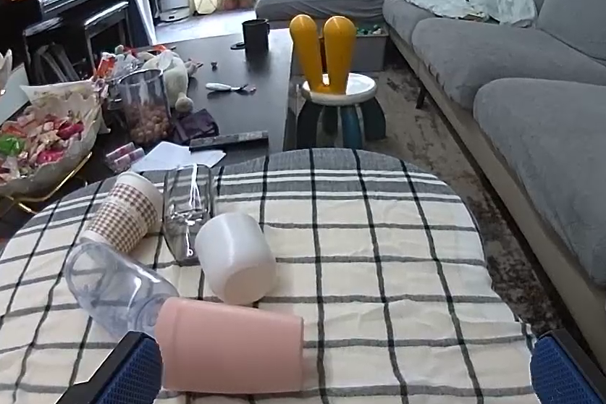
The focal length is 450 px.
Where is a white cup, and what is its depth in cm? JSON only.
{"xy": [237, 260], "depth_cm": 37.7}
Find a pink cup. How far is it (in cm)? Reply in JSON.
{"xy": [216, 348], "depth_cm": 29.4}
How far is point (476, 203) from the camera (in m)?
1.362
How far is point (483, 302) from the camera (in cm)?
39.8
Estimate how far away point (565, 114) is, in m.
0.912
